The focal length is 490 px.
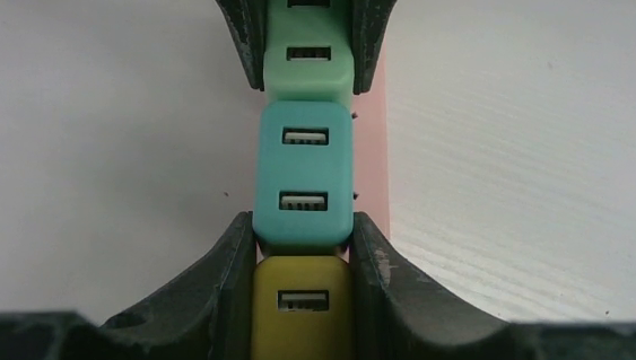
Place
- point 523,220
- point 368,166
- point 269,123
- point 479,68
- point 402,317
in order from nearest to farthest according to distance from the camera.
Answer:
1. point 402,317
2. point 269,123
3. point 368,166
4. point 523,220
5. point 479,68

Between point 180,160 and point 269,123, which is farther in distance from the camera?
point 180,160

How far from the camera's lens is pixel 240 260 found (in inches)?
4.14

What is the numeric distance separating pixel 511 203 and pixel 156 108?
158 mm

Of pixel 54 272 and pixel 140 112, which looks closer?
pixel 54 272

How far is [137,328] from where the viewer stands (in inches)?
2.64

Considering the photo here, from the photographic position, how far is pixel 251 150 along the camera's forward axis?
0.208m

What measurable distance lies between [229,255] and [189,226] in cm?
9.6

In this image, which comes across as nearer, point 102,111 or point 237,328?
point 237,328

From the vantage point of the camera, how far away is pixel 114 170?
20.3 centimetres

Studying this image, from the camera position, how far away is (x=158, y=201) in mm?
199

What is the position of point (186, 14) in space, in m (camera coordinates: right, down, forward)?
(-0.063, -0.080, 0.230)

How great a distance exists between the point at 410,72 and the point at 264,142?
4.65 inches

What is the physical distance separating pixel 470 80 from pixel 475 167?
1.70 inches

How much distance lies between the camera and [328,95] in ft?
0.443

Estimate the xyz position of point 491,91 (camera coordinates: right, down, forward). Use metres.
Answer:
(0.080, -0.041, 0.224)

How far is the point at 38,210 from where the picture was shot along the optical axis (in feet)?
0.643

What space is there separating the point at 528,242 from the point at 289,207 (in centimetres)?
12.2

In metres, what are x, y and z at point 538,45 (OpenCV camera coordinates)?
(0.106, -0.065, 0.233)

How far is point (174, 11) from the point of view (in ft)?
0.755

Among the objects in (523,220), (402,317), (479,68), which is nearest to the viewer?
(402,317)

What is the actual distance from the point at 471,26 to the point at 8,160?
0.218 metres

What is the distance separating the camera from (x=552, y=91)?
225 mm
